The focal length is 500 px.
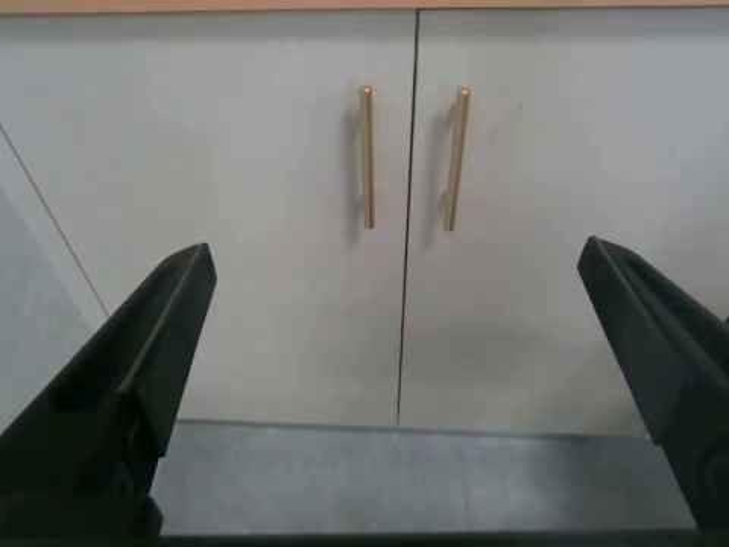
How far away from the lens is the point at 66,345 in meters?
0.718

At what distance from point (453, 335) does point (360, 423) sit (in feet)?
0.942

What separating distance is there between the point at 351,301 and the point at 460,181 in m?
0.236

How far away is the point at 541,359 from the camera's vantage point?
0.760m

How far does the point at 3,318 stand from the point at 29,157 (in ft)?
0.671

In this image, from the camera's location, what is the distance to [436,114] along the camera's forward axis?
1.643 ft

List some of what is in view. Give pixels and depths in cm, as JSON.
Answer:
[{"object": "cabinet doors", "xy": [409, 228], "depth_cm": 59.8}]

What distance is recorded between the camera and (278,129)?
1.707 ft

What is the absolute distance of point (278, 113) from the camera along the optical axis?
0.507m

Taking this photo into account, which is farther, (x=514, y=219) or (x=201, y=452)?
(x=201, y=452)

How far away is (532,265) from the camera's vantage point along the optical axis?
625mm

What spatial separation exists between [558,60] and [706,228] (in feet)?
0.960

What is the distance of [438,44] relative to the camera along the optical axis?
1.484 feet

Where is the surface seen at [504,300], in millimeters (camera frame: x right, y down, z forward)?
(191, 36, 675)

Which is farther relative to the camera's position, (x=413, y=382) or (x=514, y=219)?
(x=413, y=382)

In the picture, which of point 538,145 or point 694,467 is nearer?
point 694,467

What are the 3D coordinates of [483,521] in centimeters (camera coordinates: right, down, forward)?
(18.6, 38.7, 76.2)

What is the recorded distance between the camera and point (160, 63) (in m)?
0.477
